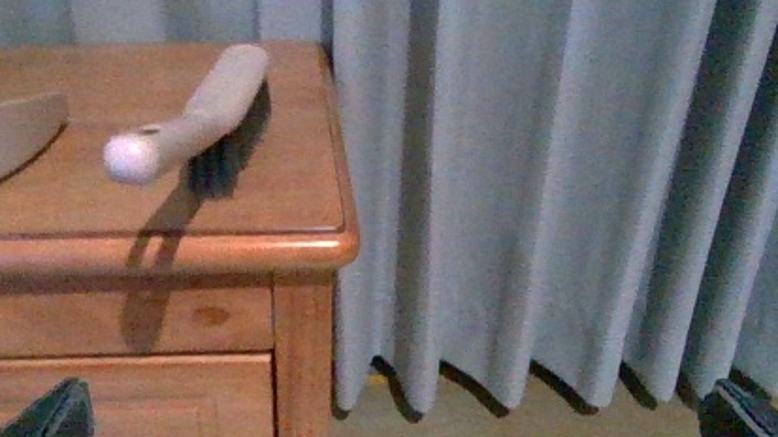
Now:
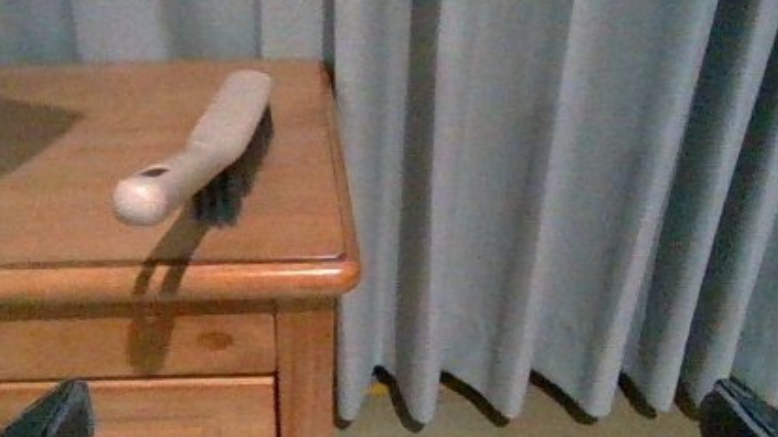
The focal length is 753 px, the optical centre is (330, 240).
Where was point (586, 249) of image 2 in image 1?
[586, 238]
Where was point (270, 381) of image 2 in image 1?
[267, 358]
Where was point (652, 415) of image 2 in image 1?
[653, 405]
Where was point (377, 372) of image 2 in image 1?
[376, 362]
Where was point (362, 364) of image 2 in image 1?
[361, 350]
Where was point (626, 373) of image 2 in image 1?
[627, 364]
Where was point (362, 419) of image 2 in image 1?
[360, 408]
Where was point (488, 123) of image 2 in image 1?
[488, 109]
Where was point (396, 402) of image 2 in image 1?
[395, 392]
